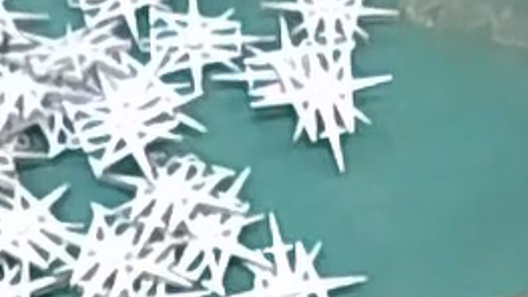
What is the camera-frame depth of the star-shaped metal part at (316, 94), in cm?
37.6
